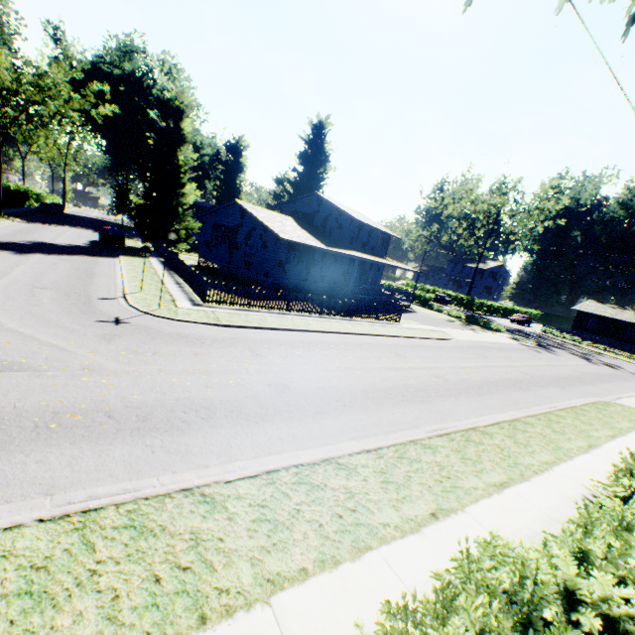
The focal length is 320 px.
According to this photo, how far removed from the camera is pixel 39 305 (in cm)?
1129

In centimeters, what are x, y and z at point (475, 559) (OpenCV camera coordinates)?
(202, 308, 404)

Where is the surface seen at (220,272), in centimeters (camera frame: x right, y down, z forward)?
(-914, -427, 3000)

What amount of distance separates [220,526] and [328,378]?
6.73 metres

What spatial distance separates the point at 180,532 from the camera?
4246 mm

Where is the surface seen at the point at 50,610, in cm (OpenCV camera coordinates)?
(-266, 291, 315)

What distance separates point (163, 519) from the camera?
4.37 m

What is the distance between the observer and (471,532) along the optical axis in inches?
215

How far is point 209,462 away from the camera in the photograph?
19.0 ft

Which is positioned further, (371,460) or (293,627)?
(371,460)

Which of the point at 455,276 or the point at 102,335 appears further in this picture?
the point at 455,276

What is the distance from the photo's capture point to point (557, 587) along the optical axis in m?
3.16

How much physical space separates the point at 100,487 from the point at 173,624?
2393 mm

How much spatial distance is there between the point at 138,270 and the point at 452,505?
73.0ft

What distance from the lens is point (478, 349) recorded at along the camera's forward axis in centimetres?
2225

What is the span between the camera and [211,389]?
8.34 meters

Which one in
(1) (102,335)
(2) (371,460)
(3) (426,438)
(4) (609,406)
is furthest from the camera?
(4) (609,406)

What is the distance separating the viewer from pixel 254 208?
28.1 m

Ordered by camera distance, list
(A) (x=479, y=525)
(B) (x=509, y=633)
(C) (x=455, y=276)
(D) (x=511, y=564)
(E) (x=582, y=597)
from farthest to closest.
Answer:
1. (C) (x=455, y=276)
2. (A) (x=479, y=525)
3. (D) (x=511, y=564)
4. (E) (x=582, y=597)
5. (B) (x=509, y=633)

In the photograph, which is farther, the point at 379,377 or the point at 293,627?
the point at 379,377

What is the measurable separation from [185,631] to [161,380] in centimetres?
583

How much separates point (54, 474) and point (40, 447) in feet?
2.45

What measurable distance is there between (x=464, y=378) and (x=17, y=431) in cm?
1512
